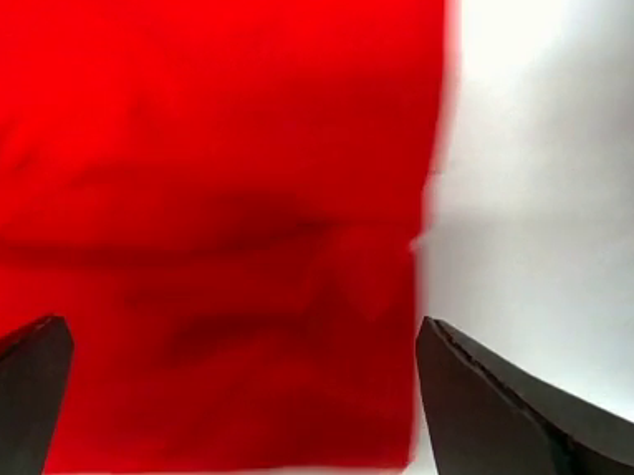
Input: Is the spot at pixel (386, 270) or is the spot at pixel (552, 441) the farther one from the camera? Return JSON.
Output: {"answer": "spot at pixel (386, 270)"}
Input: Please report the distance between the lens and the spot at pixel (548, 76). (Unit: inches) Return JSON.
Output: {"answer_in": 7.7}
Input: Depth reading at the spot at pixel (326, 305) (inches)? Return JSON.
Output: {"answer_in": 8.1}
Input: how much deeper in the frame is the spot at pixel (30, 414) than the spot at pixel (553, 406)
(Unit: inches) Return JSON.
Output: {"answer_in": 1.0}
